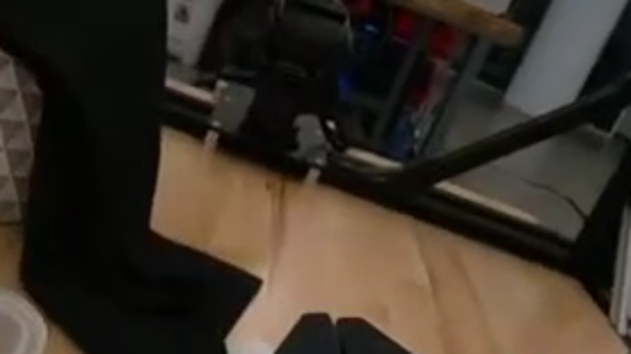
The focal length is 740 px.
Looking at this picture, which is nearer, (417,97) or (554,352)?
(554,352)

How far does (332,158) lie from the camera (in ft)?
2.573

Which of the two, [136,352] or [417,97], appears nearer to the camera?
[136,352]

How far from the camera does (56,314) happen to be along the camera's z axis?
371mm

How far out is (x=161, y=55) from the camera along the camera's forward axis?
442 millimetres

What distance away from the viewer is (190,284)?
0.459 metres

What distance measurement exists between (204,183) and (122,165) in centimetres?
23.2

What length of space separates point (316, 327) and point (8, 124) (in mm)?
375

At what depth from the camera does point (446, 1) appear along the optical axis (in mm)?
2856

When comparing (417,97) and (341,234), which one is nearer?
(341,234)

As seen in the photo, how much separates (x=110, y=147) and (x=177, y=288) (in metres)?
0.097

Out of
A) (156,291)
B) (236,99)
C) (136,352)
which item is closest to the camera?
(136,352)

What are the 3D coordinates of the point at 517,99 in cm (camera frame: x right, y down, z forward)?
(137.5, -52.4, 522.3)

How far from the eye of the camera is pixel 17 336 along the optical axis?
0.230 m

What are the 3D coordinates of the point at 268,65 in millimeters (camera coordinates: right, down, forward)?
(-47, -107, 725)

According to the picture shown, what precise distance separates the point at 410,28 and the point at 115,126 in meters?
2.907

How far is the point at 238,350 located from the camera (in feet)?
1.373

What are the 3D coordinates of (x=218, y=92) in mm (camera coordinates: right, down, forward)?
(-100, -84, 751)

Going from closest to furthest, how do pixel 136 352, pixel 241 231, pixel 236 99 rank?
pixel 136 352, pixel 241 231, pixel 236 99

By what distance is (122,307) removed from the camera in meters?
0.403

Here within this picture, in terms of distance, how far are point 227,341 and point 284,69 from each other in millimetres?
367

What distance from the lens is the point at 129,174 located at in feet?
1.389

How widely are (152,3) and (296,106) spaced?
1.046 feet
